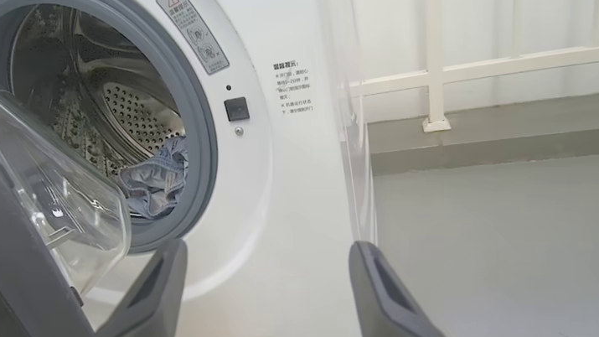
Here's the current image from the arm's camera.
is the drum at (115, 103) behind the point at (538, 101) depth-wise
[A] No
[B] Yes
A

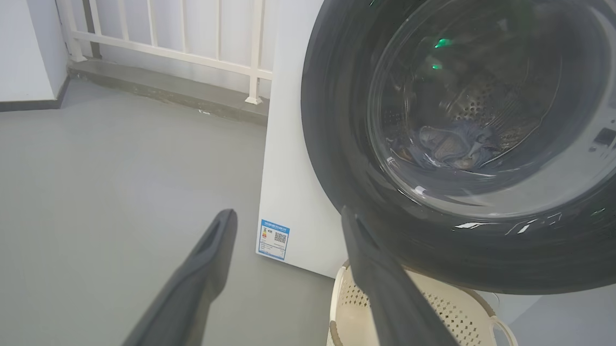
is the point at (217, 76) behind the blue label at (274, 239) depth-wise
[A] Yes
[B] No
A

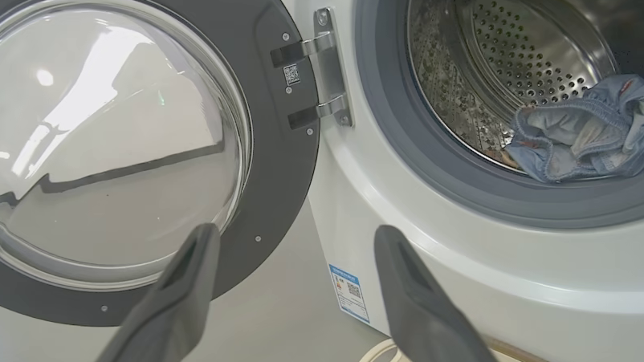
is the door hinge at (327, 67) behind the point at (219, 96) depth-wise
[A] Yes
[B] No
A

